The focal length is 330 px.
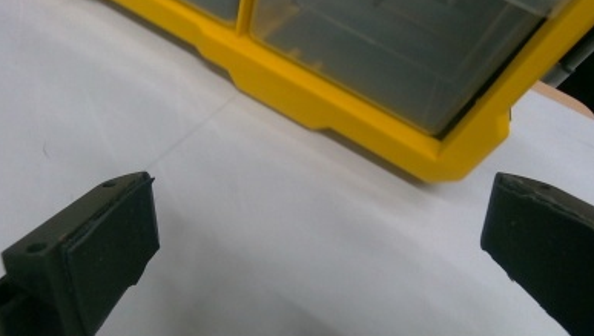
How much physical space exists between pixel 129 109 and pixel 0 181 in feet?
0.19

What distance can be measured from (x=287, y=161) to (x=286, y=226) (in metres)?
0.04

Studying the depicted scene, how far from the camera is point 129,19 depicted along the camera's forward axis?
0.20 meters

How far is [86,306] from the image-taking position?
2.34 inches

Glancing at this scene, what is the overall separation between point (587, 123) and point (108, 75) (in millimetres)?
370

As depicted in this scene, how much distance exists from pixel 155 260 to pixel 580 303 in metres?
0.12

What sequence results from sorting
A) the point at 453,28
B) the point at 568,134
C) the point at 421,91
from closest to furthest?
the point at 453,28
the point at 421,91
the point at 568,134

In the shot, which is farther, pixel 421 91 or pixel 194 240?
pixel 421 91

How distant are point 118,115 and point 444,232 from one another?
16.7 centimetres

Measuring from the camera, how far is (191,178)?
14.4 centimetres

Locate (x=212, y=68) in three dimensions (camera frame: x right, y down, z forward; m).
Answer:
(-0.050, -0.059, 0.197)

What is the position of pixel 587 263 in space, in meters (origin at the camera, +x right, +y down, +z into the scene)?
(0.056, 0.019, 0.065)

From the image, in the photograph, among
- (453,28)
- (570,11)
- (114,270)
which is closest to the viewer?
(114,270)

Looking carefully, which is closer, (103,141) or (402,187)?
(103,141)

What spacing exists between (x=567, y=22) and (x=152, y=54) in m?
0.19

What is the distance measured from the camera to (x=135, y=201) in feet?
0.25

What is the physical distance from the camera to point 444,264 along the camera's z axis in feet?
0.50

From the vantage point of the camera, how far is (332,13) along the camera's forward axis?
0.15 meters

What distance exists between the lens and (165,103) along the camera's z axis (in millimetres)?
169

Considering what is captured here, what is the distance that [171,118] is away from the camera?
6.42 inches

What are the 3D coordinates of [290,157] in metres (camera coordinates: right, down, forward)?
(-0.003, -0.005, 0.169)

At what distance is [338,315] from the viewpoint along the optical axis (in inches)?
4.88

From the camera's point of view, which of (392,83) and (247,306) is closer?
(247,306)
